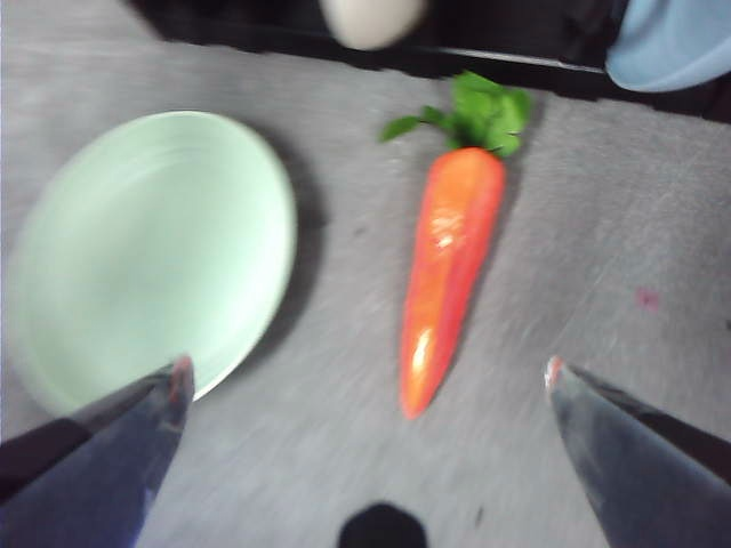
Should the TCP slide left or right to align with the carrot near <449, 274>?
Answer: Right
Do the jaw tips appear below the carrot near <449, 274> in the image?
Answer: Yes
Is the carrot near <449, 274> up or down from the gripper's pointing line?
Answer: Down
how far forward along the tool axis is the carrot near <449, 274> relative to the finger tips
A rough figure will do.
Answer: 5 in
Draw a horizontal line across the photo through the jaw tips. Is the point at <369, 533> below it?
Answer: Yes
